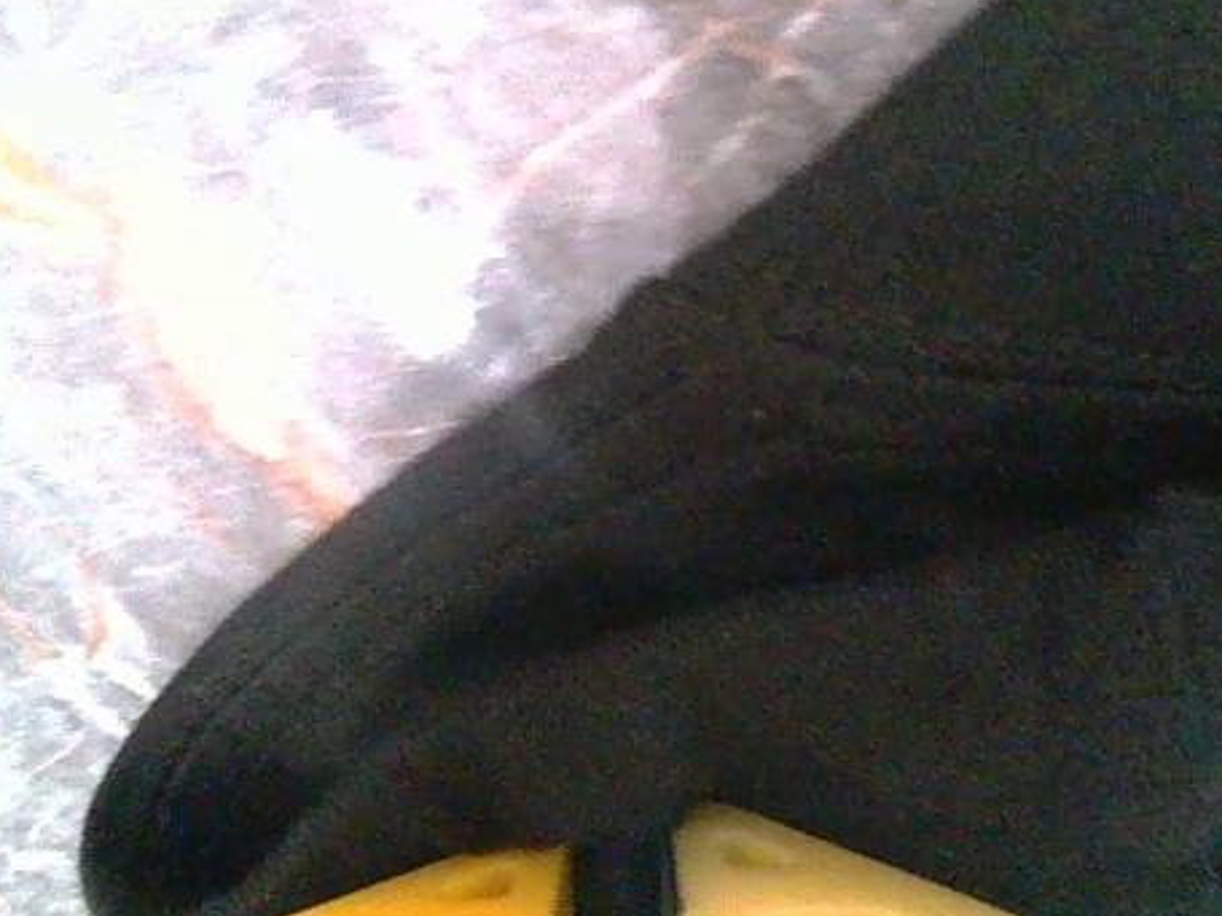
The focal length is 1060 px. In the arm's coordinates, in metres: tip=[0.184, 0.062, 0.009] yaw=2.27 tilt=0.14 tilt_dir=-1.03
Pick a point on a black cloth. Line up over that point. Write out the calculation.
Black cloth: pixel (992, 527)
Spot straight below the gripper: (612, 855)
Offset right in the picture ≈ 0.030 m
Offset up in the picture ≈ 0.032 m
Picture right, in the arm's axes = (cos(yaw), sin(yaw)) = (cos(2.27), sin(2.27)) = (-0.644, 0.765)
Picture up, in the arm's axes = (-sin(yaw), cos(yaw)) = (-0.765, -0.644)
Move = offset right × picture right + offset up × picture up = 0.030 × (-0.644, 0.765) + 0.032 × (-0.765, -0.644) = (-0.044, 0.002) m
Target = tip + move = (0.184, 0.062) + (-0.044, 0.002) = (0.140, 0.064) m
Distance to move = √((-0.044)² + 0.002²) = 0.044 m
Lined up to begin with (within 0.02 m)? 0.044 ≥ 0.02, so no
